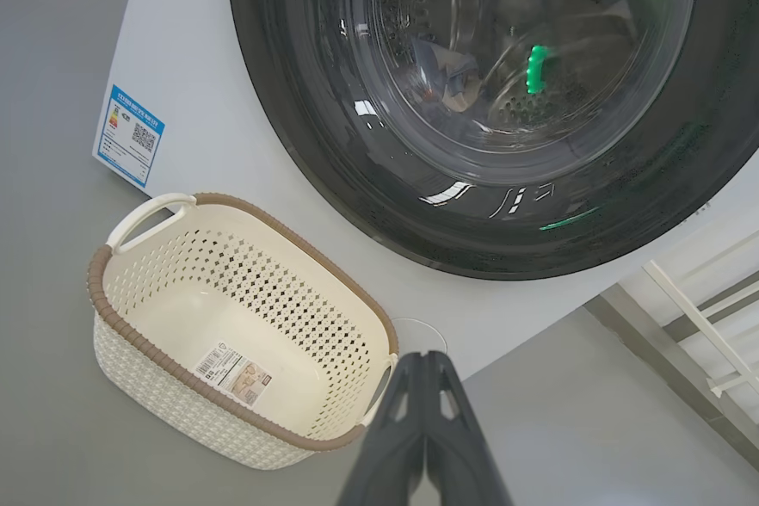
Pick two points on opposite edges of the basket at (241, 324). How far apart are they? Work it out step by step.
Physical span ≈ 23.1 cm
Endpoints: (169, 424), (303, 240)
Span in the image = √((303 − 169)² + (424 − 240)²) = 228 px
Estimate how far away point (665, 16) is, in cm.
31.6
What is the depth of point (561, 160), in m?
0.397
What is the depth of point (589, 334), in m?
1.257
